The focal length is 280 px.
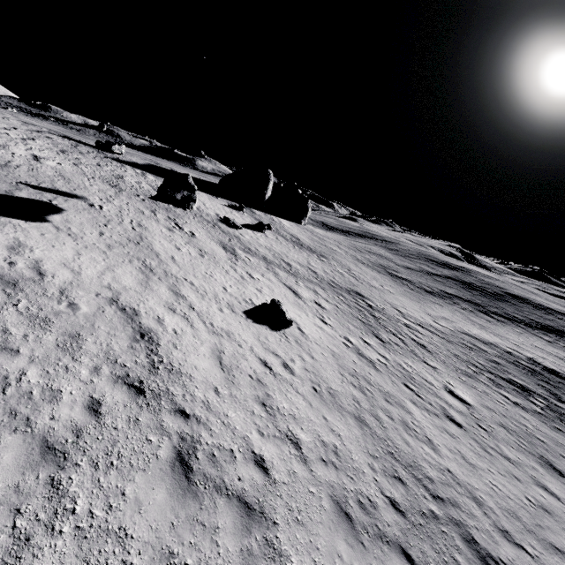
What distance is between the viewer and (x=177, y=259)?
1588 centimetres

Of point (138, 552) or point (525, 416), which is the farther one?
point (525, 416)

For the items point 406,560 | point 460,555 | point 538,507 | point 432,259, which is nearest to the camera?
point 406,560

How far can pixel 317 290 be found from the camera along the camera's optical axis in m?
23.7

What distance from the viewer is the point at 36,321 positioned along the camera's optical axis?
7664mm

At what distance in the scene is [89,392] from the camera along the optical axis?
6660mm

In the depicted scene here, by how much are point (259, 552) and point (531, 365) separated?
32177mm

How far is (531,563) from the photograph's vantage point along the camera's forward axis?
8117 millimetres

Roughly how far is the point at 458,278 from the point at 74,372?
68.4 m

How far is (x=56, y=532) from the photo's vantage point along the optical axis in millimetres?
4445

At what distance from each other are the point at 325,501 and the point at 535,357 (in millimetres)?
33433

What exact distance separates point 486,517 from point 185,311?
12539 mm

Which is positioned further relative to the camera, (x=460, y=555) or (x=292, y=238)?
(x=292, y=238)

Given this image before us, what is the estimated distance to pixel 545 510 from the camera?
10.4 m

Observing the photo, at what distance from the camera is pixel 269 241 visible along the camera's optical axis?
32.6m

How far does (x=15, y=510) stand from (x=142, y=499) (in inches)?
73.6

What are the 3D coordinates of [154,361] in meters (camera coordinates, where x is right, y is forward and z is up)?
(-3.85, 8.46, -2.37)

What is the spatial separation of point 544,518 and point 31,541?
14879mm

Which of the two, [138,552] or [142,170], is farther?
[142,170]

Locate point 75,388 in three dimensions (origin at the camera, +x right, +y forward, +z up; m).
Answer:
(-4.81, 6.57, -2.47)

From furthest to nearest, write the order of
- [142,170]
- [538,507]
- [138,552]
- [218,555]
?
[142,170], [538,507], [218,555], [138,552]

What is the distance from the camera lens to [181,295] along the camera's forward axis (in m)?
12.6

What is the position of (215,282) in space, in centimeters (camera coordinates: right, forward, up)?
(-367, 1556, -2)
